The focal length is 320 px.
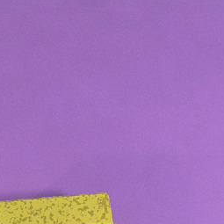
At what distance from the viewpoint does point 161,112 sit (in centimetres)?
31.6

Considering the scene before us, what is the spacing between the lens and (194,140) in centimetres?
30.0

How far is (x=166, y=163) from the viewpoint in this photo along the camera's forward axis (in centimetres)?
27.7

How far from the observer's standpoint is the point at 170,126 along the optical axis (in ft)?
1.00

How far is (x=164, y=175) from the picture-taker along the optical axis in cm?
27.0
